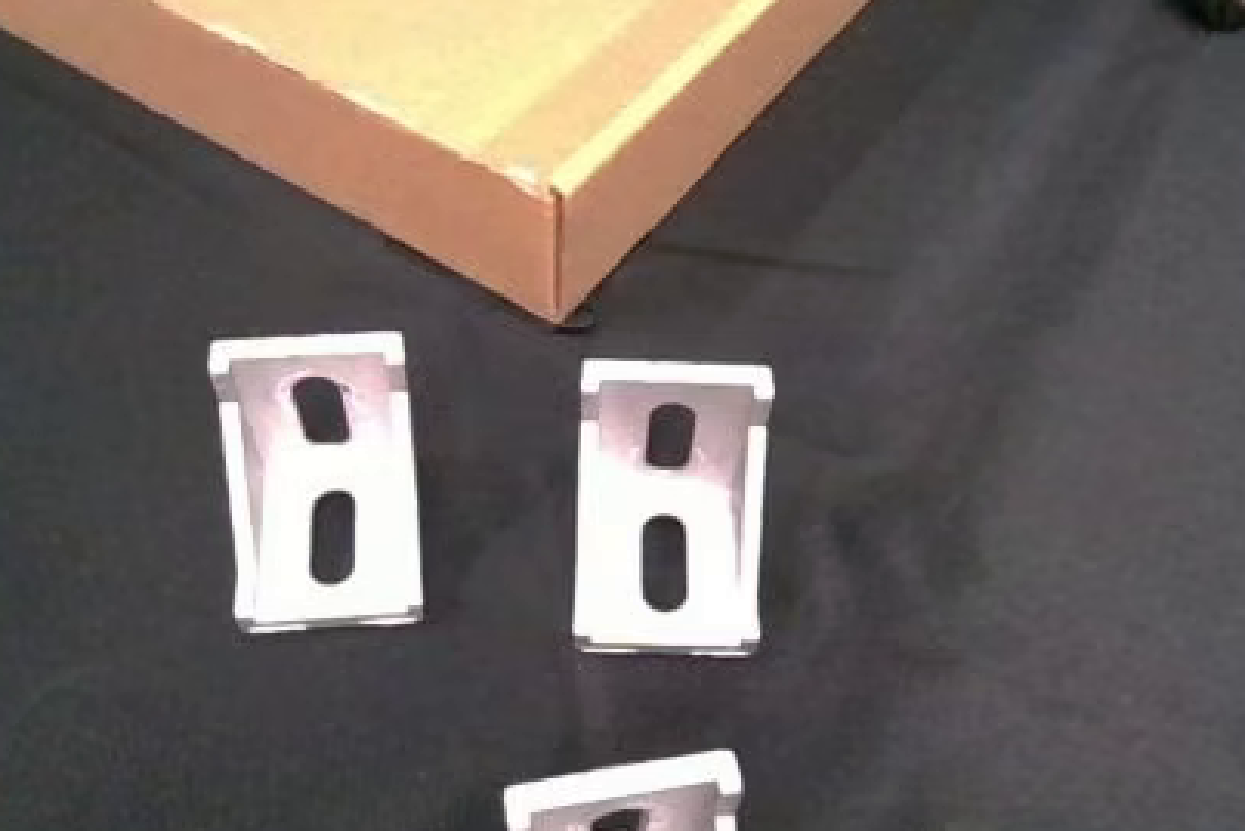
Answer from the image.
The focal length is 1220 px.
Input: Edge to edge, how wide is the bracket located at (310,554)?
Output: 35 mm.
Input: Need to know how long the bracket located at (310,554) is before moving on.
Output: 55 mm.
Input: I'd like the distance from the camera to the bracket located at (310,554).
Output: 244 mm.
